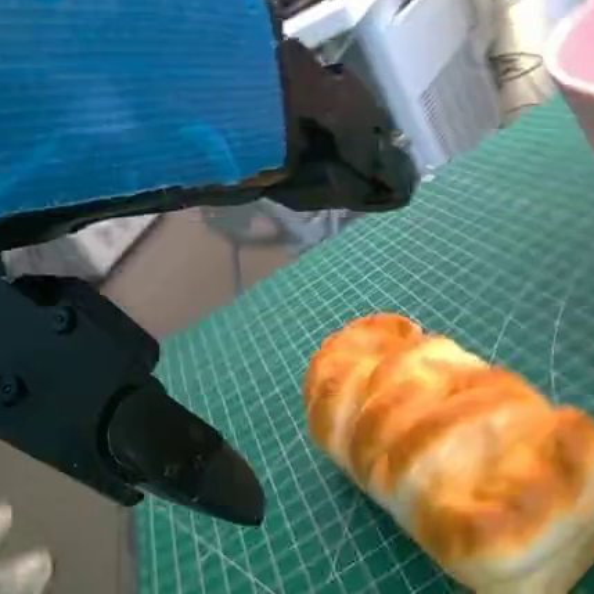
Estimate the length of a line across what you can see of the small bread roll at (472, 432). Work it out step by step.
Actual size ≈ 5.7 cm
Edge pixels: (413, 537), (508, 372)
Size in the image = √((508 - 413)² + (537 - 372)²) = 190 px
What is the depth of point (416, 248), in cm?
32.8
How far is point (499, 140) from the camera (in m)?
0.40
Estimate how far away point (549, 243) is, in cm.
26.9
